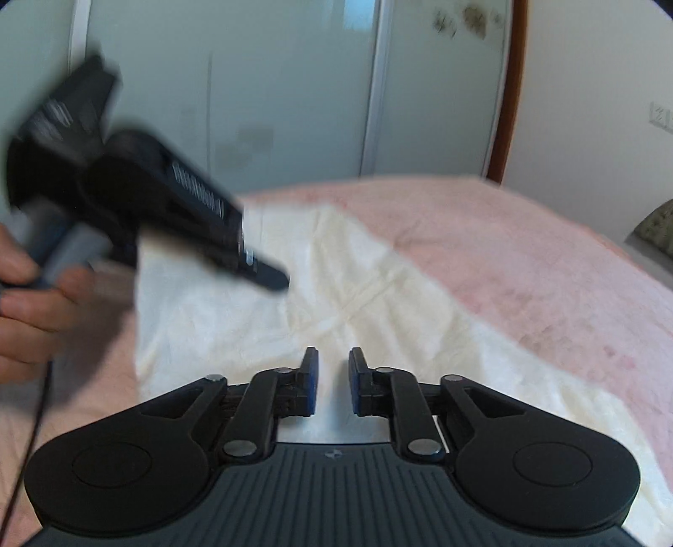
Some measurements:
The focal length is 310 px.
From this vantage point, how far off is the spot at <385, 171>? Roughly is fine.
It's about 113 cm away.

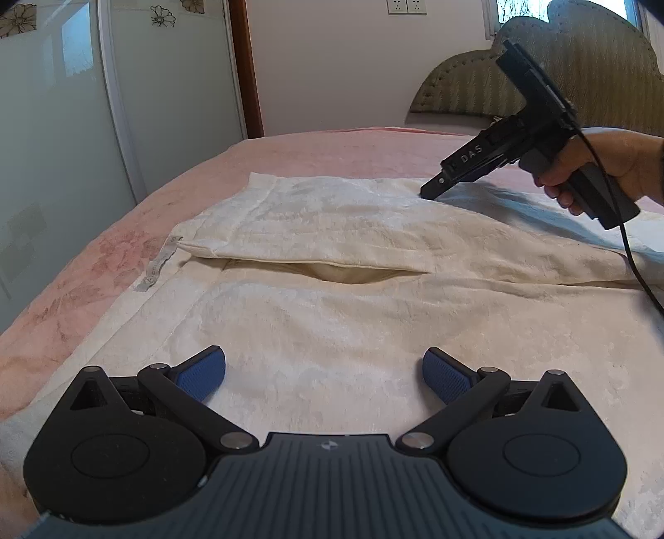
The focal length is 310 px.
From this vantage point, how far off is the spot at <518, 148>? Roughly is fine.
It's about 21 cm away.

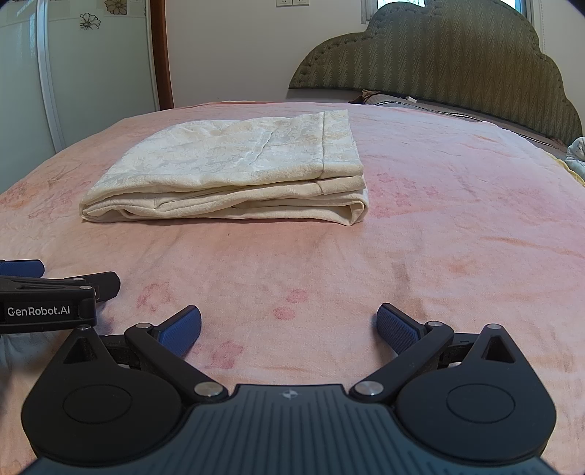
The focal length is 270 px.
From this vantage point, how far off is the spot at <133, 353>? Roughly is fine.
It's about 8 cm away.

